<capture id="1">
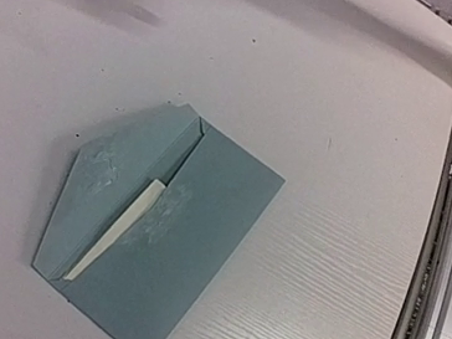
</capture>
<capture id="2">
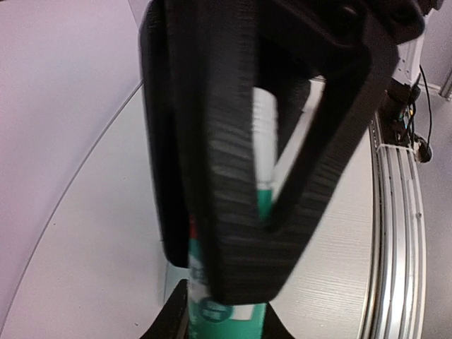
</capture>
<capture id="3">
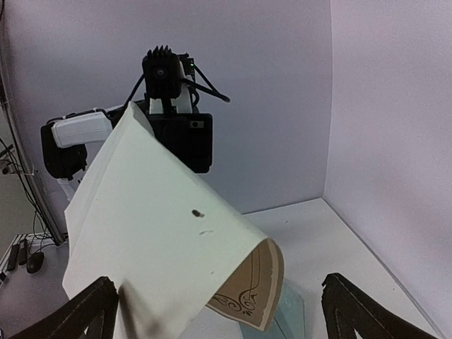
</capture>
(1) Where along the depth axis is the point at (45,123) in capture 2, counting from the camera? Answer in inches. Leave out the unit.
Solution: 18.6
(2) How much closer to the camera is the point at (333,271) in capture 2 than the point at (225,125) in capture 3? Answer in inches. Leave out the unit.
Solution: 15.1
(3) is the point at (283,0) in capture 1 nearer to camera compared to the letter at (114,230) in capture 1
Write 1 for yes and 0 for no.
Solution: 0
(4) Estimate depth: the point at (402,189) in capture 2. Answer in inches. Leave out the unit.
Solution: 15.6
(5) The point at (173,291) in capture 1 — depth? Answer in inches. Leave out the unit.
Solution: 13.9
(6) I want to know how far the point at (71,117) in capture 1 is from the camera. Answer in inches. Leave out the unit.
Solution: 15.9
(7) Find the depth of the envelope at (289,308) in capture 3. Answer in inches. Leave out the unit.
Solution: 20.4
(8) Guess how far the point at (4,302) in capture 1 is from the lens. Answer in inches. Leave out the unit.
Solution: 12.3
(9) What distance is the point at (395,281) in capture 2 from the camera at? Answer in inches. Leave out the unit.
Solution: 11.9
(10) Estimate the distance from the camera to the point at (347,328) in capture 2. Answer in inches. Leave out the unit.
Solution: 11.4
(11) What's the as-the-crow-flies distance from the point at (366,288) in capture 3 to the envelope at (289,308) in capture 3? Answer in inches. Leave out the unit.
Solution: 8.8
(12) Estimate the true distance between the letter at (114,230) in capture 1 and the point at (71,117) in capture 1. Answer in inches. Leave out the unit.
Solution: 5.0
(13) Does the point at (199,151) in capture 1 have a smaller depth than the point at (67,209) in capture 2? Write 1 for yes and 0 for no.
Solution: 1
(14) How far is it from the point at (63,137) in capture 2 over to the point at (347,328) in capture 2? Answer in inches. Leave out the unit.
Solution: 29.2
